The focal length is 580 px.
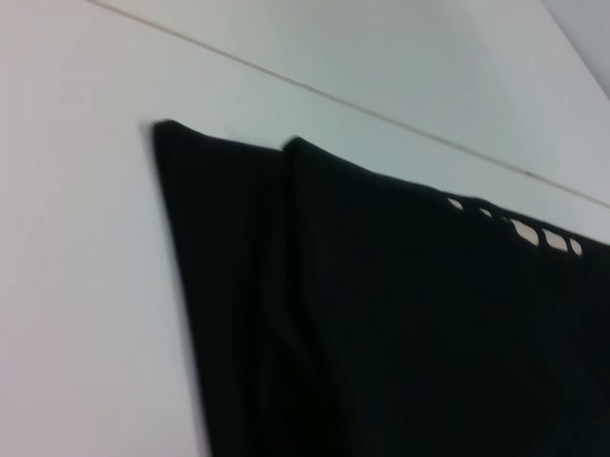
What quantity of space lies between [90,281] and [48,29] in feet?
0.470

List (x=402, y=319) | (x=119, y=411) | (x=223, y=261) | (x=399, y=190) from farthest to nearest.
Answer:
(x=399, y=190) → (x=402, y=319) → (x=223, y=261) → (x=119, y=411)

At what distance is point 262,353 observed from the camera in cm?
24.9

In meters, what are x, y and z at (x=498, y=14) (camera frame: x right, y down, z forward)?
(0.292, -0.319, 0.860)

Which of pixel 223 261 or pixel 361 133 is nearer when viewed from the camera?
pixel 223 261

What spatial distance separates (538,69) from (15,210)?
785 millimetres

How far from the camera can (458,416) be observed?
30.5 cm

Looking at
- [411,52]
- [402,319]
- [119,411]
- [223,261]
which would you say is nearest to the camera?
[119,411]

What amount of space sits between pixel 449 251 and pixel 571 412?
0.125 m

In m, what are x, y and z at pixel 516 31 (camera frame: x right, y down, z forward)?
(0.321, -0.296, 0.865)

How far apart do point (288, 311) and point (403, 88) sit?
1.028 ft

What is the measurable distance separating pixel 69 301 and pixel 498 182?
412mm

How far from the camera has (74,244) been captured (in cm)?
23.2

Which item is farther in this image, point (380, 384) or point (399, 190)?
point (399, 190)

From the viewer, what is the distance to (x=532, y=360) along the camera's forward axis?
0.377 m

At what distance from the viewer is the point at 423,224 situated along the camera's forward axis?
389 millimetres

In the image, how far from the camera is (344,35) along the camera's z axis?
502 mm

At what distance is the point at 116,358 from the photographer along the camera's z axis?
216 mm

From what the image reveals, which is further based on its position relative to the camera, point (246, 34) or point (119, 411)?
point (246, 34)

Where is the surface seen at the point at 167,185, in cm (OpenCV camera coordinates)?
(-6.3, -2.2, 27.8)

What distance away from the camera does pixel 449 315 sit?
1.150ft

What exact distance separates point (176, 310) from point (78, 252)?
4.5 centimetres

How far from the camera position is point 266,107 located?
14.54 inches
